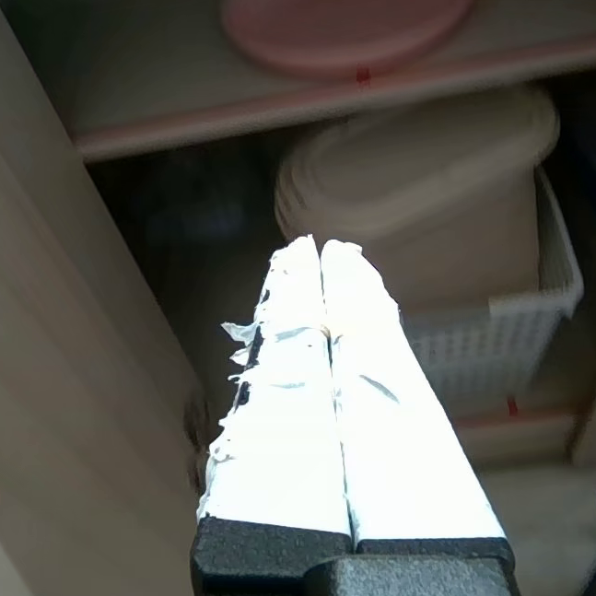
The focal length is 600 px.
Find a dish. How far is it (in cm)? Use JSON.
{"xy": [349, 12], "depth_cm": 49.5}
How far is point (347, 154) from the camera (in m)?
0.532
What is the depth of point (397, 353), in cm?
9.3
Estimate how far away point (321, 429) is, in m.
0.080
